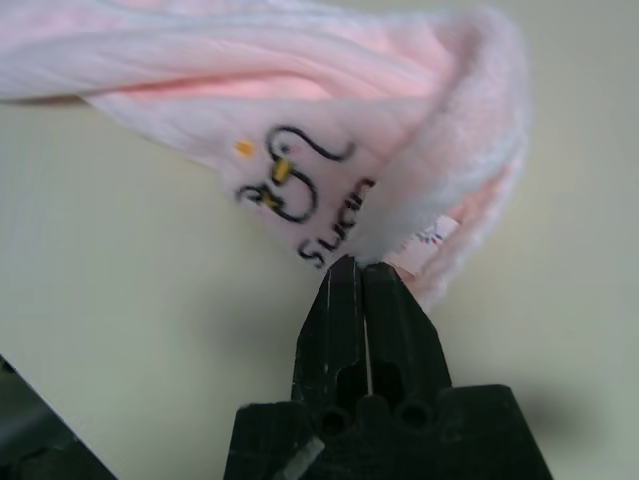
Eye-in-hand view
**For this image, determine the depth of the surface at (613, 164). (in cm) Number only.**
13.4

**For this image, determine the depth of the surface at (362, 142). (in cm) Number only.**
14.4

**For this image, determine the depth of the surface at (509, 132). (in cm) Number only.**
13.4

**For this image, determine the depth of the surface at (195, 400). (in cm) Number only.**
14.7

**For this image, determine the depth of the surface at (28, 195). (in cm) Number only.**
20.2

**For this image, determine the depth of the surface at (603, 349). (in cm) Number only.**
11.9

